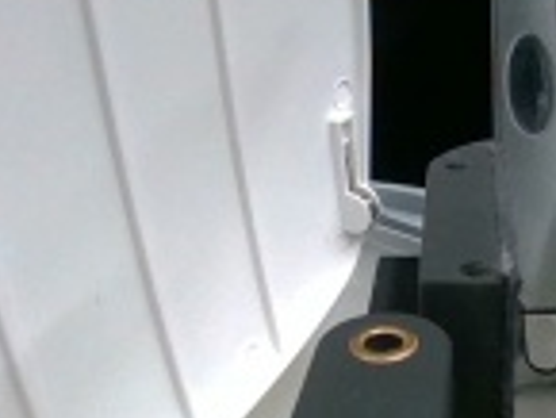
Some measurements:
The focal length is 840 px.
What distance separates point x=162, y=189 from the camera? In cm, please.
18.3 centimeters
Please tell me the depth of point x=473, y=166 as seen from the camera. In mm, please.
97 millimeters
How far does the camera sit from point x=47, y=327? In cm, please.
16.7 centimeters
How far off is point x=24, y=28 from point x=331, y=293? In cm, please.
11.8 centimeters
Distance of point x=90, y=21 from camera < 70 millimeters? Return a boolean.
false
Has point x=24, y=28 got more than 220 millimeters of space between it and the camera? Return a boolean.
false
